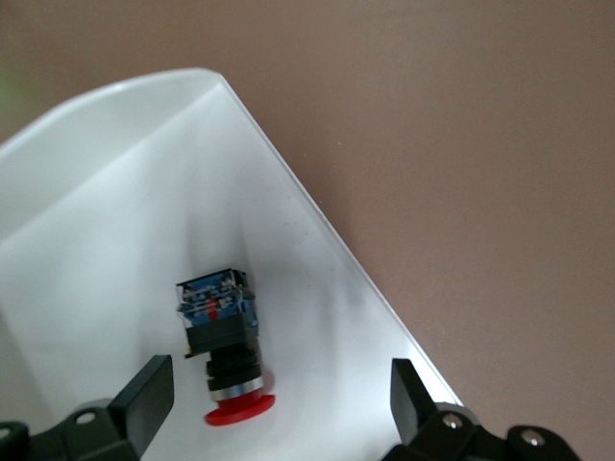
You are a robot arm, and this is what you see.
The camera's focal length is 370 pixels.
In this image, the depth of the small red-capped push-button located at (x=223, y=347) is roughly 7.8 in.
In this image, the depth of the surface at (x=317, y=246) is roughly 9.0 in.
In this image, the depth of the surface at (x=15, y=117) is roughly 17.1 in.
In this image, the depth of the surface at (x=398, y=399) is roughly 5.3 in.
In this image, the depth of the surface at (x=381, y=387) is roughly 8.2 in.
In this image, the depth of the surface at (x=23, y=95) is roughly 17.2 in.
